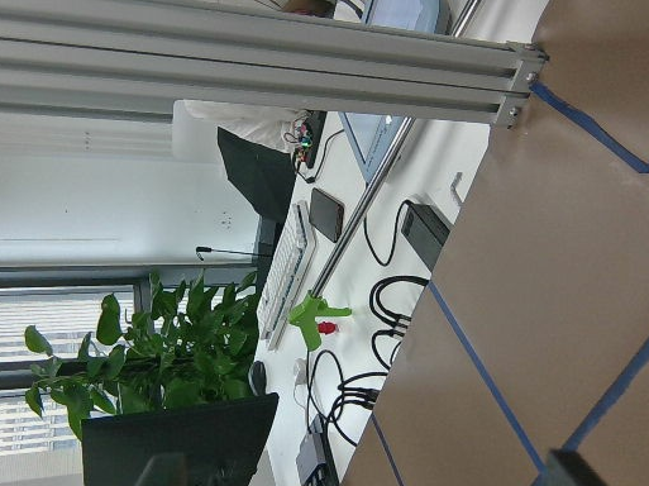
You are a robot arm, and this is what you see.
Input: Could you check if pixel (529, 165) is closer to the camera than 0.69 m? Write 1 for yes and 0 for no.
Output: 1
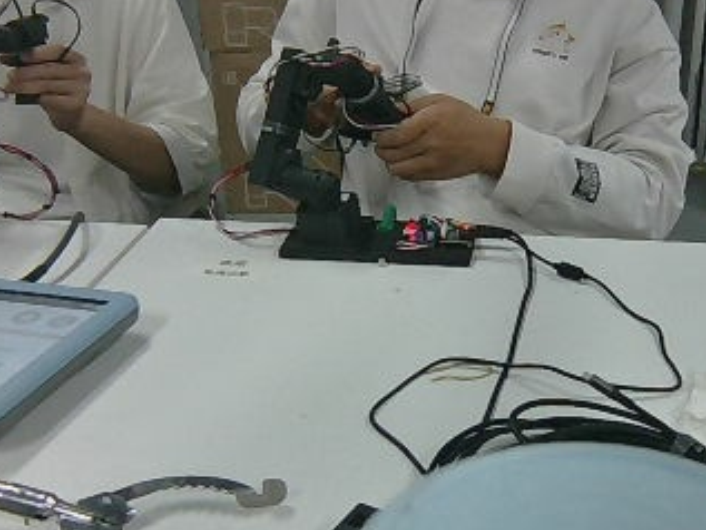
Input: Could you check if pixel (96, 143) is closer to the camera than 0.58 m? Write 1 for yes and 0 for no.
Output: 0
